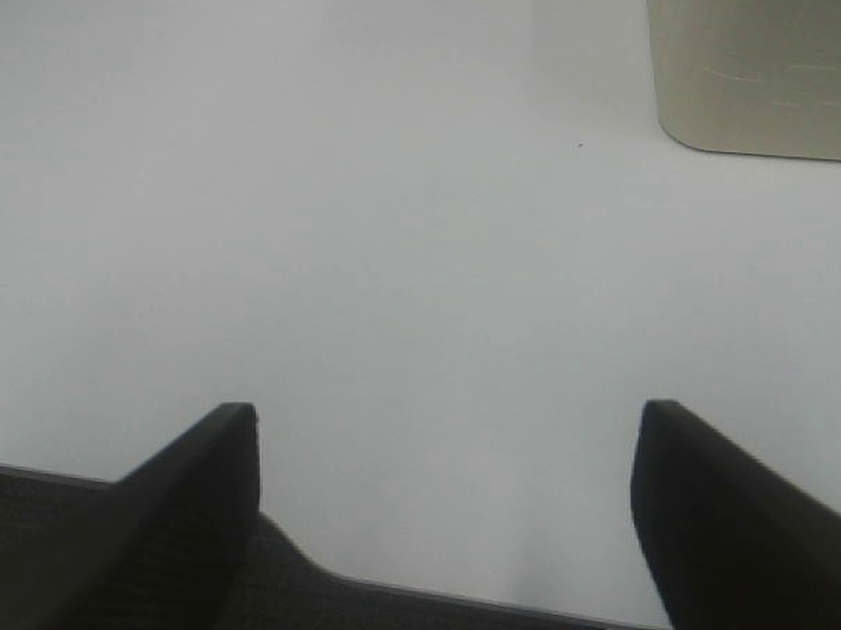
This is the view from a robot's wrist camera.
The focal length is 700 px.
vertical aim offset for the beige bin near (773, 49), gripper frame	up: 4.8 centimetres
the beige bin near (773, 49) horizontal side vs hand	right
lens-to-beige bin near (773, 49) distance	37.9 centimetres
